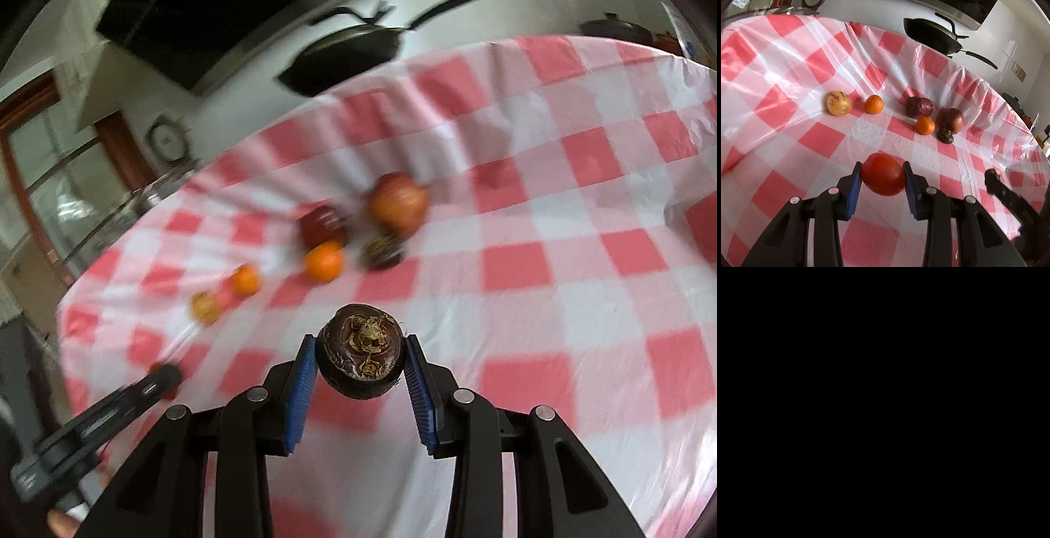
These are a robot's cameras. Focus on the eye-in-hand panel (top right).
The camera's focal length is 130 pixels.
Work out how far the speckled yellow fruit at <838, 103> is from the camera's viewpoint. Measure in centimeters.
roughly 21.0 cm

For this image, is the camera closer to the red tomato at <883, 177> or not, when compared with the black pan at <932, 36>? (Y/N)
Y

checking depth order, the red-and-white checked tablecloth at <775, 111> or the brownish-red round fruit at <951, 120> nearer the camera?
the red-and-white checked tablecloth

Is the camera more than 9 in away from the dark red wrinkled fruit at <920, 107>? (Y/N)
Y

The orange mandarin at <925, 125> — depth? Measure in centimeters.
roughly 26.6 cm

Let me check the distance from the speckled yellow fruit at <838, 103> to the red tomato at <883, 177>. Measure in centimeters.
roughly 16.2 cm

